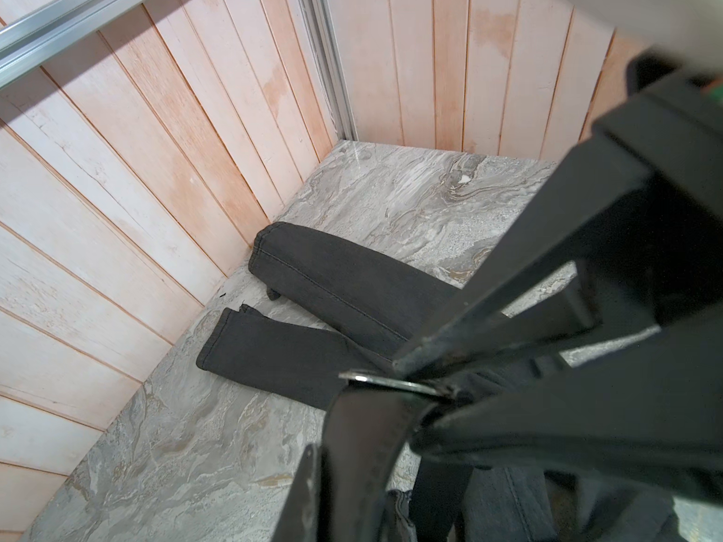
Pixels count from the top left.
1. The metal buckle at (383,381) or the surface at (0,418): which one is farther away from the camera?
the surface at (0,418)
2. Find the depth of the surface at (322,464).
7.8 centimeters
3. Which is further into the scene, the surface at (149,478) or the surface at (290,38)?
the surface at (290,38)
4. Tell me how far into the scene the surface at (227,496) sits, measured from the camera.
35.1 centimeters
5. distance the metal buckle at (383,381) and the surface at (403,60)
61.5 centimeters
